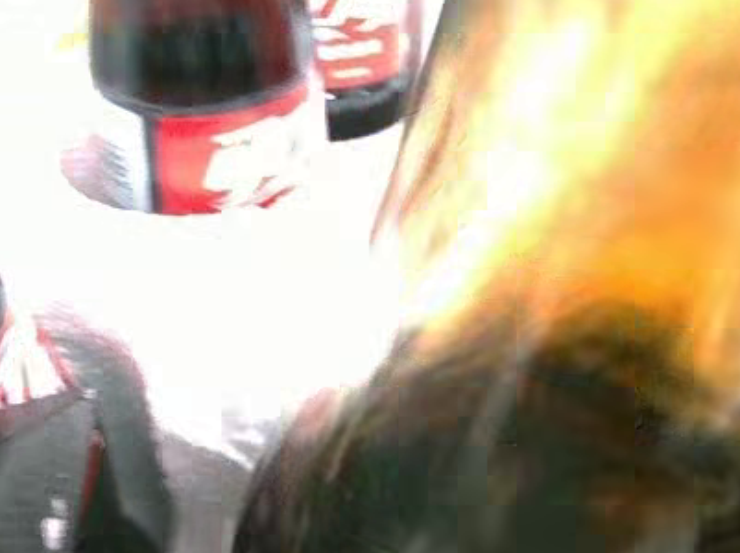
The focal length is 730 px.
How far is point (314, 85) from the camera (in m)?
0.159
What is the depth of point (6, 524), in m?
0.072
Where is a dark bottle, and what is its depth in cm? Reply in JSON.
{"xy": [203, 126], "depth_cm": 14.6}
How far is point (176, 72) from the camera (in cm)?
14.0
